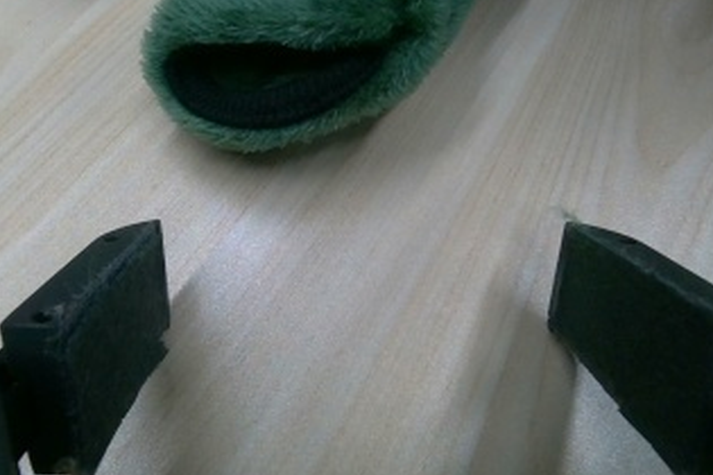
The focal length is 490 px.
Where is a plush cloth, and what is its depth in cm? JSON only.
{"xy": [302, 32], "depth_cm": 10.3}
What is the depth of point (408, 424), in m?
0.094
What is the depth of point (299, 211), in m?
0.115
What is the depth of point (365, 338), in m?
0.102
